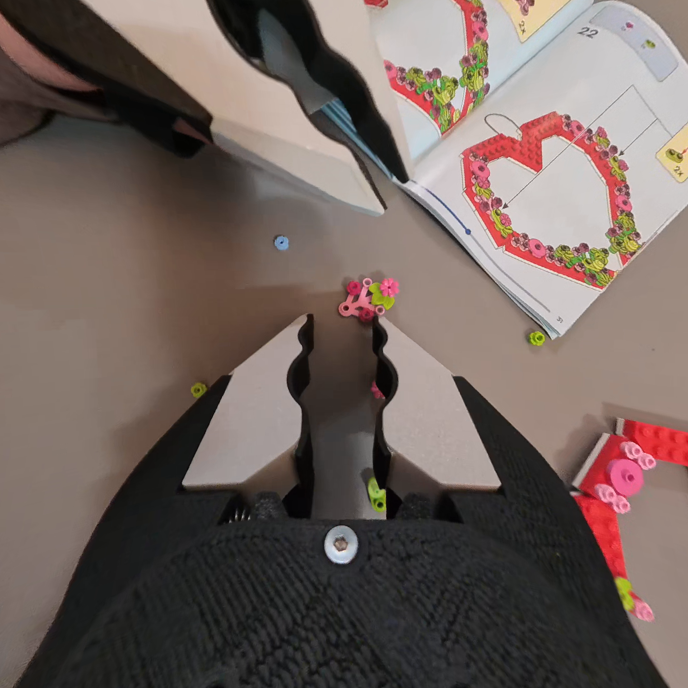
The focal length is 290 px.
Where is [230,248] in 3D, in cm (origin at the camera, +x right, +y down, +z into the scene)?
(-6.3, -5.2, 15.9)

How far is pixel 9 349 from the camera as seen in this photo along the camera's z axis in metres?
0.151

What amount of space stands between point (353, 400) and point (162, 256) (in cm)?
13.0

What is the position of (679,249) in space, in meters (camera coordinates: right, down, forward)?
(0.188, -0.053, 0.163)

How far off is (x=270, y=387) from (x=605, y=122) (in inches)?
9.10

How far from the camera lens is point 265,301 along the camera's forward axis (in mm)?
157

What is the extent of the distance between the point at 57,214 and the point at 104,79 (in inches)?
4.96

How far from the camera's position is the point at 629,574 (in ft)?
0.473

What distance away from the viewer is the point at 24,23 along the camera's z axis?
0.222 feet

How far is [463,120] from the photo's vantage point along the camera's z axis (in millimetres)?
169

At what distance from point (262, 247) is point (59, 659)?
0.154 meters

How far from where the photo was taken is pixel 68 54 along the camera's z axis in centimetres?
7.1

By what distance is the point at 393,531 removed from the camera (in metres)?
0.052

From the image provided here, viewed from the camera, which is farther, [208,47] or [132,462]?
[132,462]

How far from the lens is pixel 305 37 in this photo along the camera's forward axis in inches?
3.60

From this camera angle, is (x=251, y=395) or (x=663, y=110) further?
(x=663, y=110)

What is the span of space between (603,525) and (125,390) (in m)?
0.242

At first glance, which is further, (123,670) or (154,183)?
(154,183)

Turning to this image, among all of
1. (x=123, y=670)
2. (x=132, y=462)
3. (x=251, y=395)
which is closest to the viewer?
(x=123, y=670)

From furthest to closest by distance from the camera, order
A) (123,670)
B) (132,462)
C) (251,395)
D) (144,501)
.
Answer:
(132,462), (251,395), (144,501), (123,670)

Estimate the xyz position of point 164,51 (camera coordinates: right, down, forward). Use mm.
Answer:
(-48, -78, 77)

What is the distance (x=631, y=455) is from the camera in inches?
5.34

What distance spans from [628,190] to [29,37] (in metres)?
0.256
